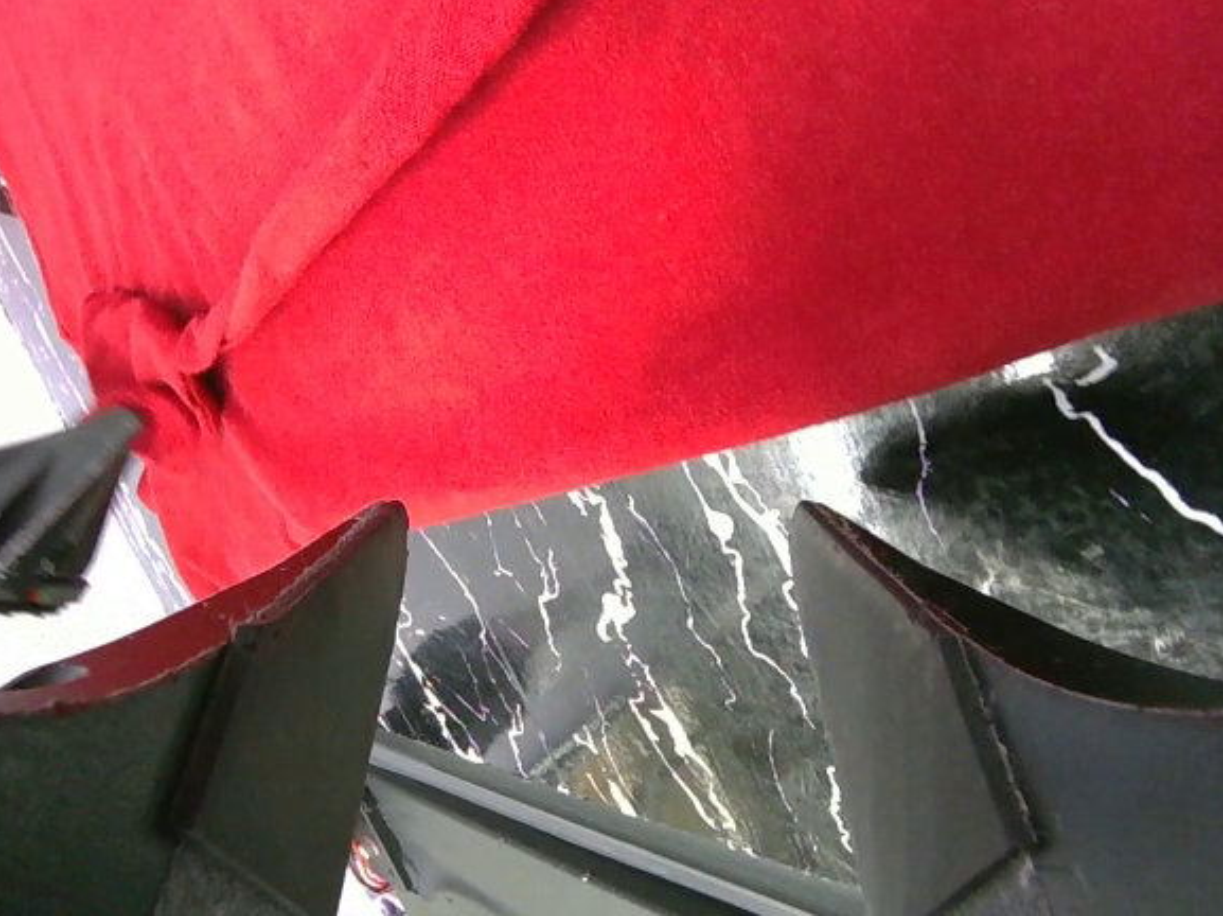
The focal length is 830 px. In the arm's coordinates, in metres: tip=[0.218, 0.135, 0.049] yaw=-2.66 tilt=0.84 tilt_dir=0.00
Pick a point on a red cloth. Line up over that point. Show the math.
Red cloth: pixel (450, 206)
Spot straight below the gripper: (711, 453)
Offset right in the picture: about -0.075 m
Offset up in the picture: about 0.037 m
Picture right, in the arm's axes = (cos(yaw), sin(yaw)) = (cos(-2.66), sin(-2.66)) = (-0.886, -0.463)
Picture up, in the arm's axes = (-sin(yaw), cos(yaw)) = (0.463, -0.886)
Move = offset right * picture right + offset up * picture up = -0.075 * (-0.886, -0.463) + 0.037 * (0.463, -0.886) = (0.084, 0.002) m
New position = tip + move = (0.218, 0.135) + (0.084, 0.002) = (0.302, 0.137) m
Distance to move = sqrt(0.084^2 + 0.002^2) = 0.084 m
Lined up before moving (within 0.02 m)? 0.084 >= 0.02, so no
